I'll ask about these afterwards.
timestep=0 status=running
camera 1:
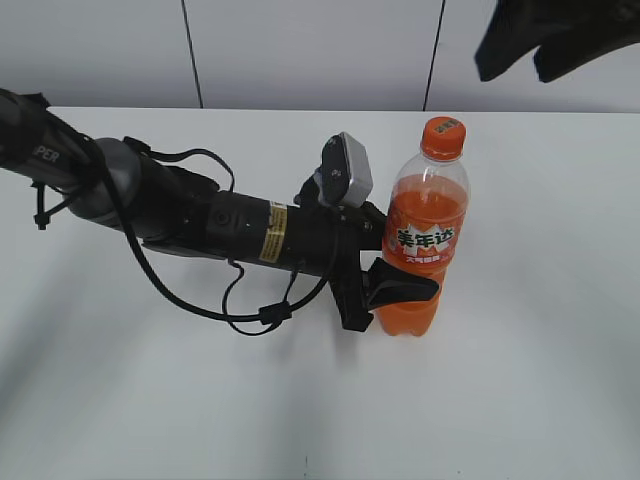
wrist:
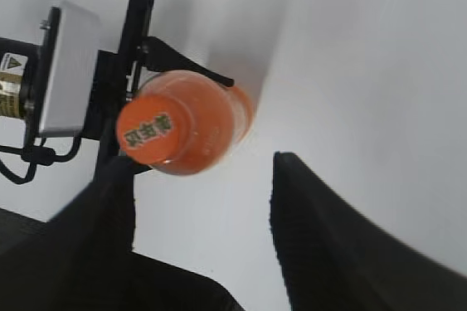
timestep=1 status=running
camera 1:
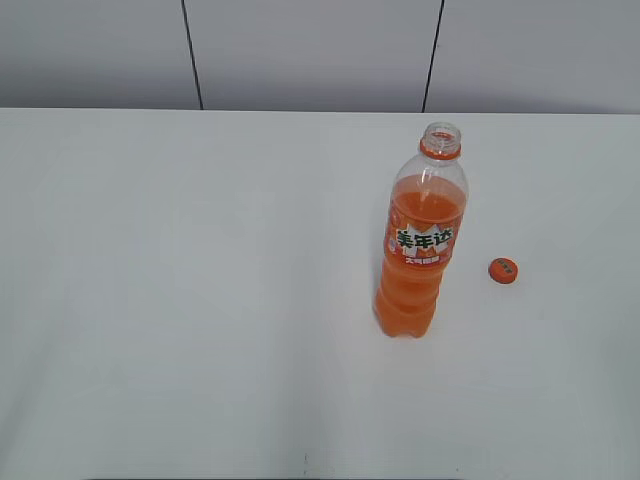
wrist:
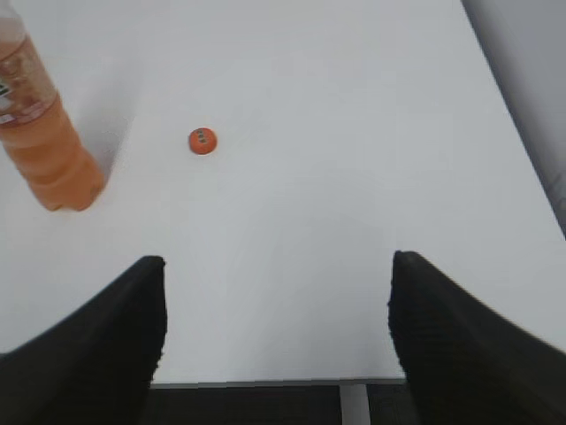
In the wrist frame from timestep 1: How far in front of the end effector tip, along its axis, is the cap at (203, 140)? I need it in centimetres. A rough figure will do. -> 35
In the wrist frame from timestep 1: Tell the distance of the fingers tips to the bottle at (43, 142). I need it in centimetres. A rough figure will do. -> 32
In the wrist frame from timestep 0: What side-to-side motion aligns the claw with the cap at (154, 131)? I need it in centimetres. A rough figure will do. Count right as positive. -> -2
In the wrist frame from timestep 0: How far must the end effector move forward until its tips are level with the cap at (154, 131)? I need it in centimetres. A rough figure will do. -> 5
